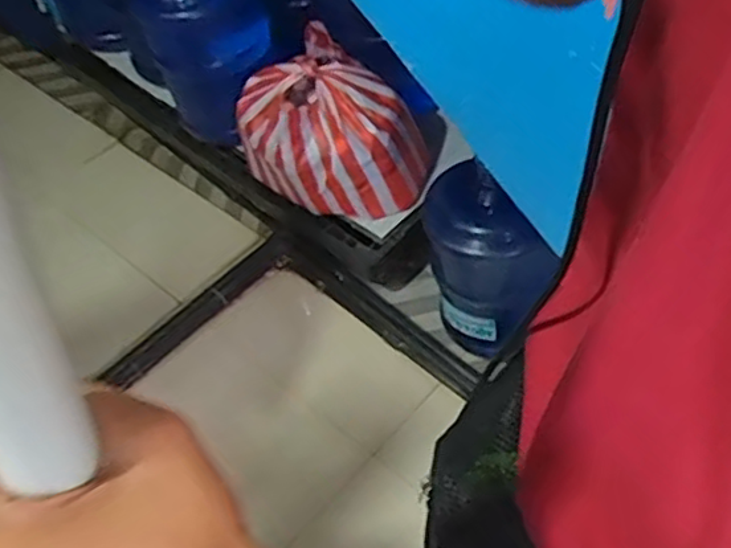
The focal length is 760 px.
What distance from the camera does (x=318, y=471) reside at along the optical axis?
1406mm

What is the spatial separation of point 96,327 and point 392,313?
60.7 cm

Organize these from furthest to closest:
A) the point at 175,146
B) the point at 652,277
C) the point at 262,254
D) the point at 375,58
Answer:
the point at 175,146
the point at 262,254
the point at 375,58
the point at 652,277

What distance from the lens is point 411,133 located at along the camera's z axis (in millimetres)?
1570

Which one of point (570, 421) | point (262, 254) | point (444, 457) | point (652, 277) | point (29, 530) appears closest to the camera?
point (29, 530)

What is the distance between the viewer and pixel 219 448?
1.43 metres

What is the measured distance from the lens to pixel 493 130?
95.6 centimetres

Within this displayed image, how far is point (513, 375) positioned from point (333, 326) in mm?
1154

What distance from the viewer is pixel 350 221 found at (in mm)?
1606

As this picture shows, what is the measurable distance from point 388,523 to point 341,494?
10.6cm

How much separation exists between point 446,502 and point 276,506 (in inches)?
38.76

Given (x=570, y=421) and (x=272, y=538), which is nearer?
(x=570, y=421)

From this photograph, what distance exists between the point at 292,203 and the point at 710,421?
4.704 ft

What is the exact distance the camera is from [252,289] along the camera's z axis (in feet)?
5.71

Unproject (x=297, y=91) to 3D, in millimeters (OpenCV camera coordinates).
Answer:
(-127, -355, 1517)

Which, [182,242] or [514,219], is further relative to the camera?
[182,242]

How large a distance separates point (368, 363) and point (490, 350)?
256mm

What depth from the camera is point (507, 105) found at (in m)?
0.94

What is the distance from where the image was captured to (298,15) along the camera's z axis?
5.942 ft

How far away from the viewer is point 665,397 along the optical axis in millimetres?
283

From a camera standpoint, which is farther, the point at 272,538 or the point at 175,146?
the point at 175,146

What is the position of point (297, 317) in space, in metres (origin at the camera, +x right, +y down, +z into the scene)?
(-0.138, 0.091, 1.646)

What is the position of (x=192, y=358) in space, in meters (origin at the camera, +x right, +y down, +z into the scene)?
(-0.338, 0.169, 1.592)
